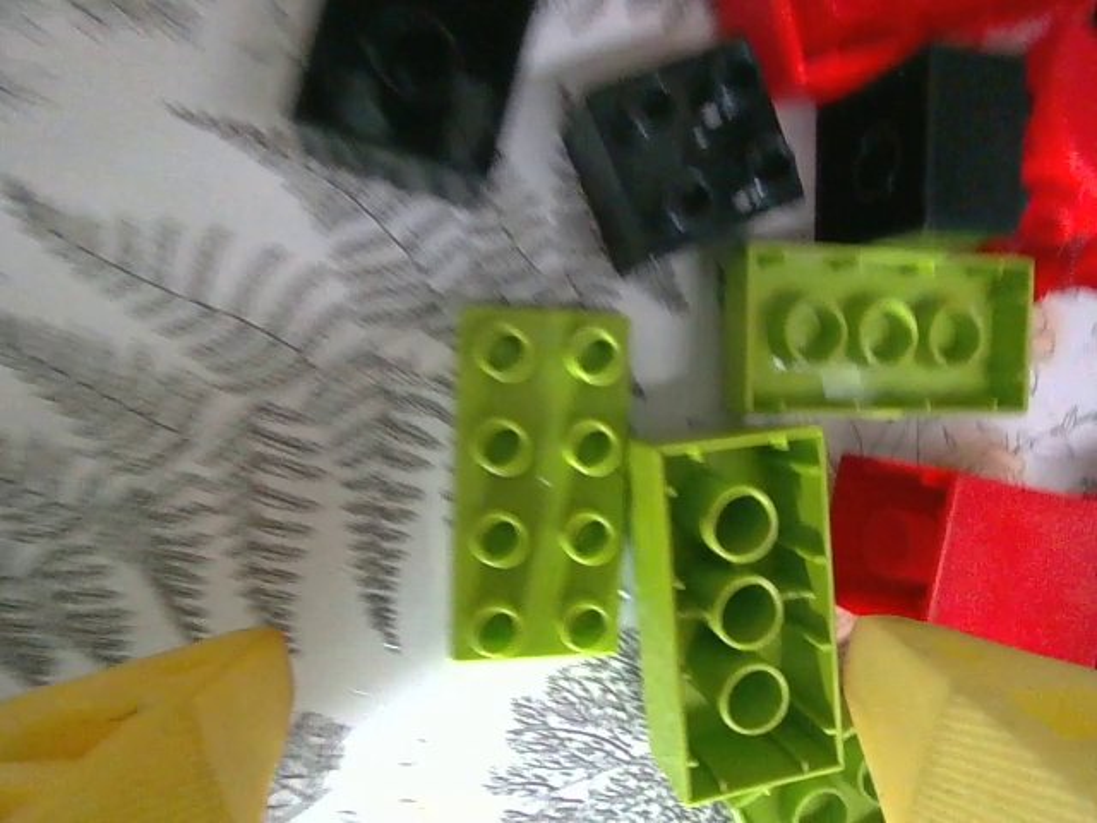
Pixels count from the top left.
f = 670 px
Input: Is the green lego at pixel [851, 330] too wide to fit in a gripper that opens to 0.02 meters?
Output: Yes
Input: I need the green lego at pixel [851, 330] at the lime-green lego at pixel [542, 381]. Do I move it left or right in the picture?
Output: Left
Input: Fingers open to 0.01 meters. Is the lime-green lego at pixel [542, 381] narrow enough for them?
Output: No
